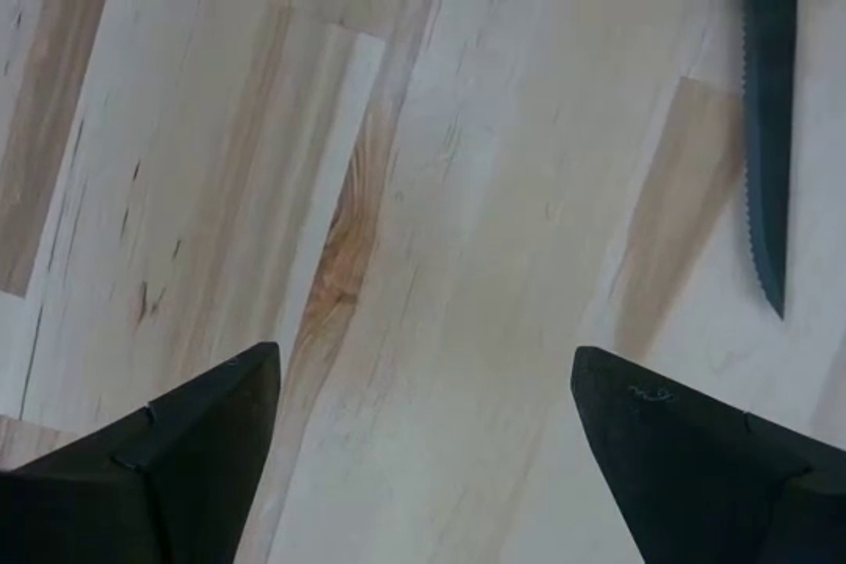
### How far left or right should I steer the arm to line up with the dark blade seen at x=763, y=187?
Right by 11.6 centimetres

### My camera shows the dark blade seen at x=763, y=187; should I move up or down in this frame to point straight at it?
Up

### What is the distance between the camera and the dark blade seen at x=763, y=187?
Approx. 16.6 centimetres

